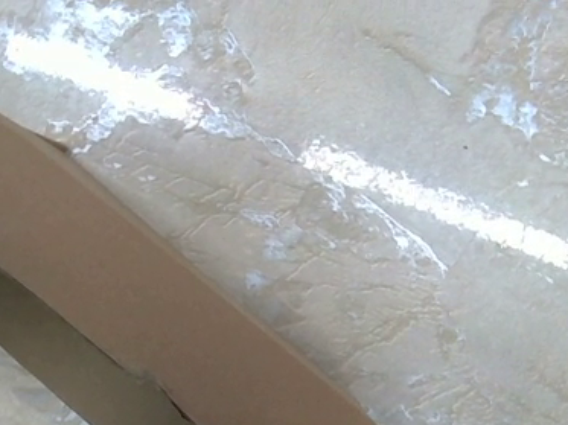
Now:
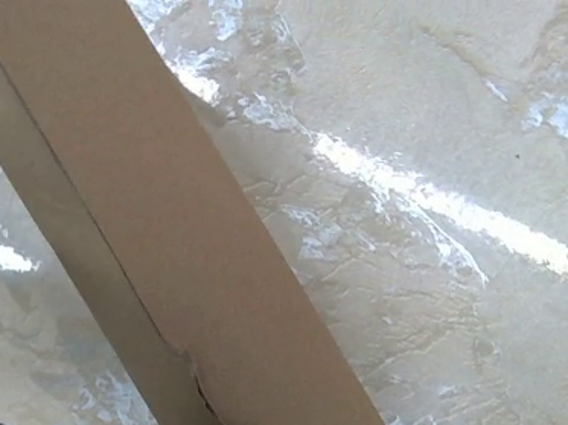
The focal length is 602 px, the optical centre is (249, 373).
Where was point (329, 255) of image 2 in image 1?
[291, 255]
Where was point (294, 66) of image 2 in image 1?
[244, 76]
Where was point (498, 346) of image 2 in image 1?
[462, 333]
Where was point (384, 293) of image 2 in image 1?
[347, 288]
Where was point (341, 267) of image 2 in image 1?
[304, 266]
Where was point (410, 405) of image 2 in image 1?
[381, 396]
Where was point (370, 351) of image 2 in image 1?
[338, 345]
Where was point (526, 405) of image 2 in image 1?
[494, 389]
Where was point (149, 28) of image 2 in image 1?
[105, 50]
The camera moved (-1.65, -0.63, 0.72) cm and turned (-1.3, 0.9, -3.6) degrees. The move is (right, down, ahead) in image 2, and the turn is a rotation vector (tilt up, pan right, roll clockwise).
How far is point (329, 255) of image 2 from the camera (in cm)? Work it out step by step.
Match in image 1: (291, 255)
Lens distortion: small
With the camera's turn undone = (291, 255) rotated by (1.3, -0.9, 3.6) degrees = (289, 243)
Disparity in x = 289 - 329 = -40 px
Pixels from centre = 289 - 249 = 40 px
Depth = (focal length × move right - pixels from centre × move ahead) / disparity = (602 × (-1.65) - 40 × 0.72) / (-40) = (-993.3 - 28.8) / (-40) = -1022.1 / (-40) = 25.6 cm
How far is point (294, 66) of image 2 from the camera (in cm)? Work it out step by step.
Match in image 1: (244, 76)
Lens distortion: small
With the camera's turn undone = (244, 76) rotated by (1.3, -0.9, 3.6) degrees = (254, 59)
Disparity in x = 254 - 294 = -40 px
Pixels from centre = 254 - 249 = 5 px
Depth = (focal length × move right - pixels from centre × move ahead) / disparity = (602 × (-1.65) - 5 × 0.72) / (-40) = (-993.3 - 3.6) / (-40) = -996.9 / (-40) = 24.9 cm
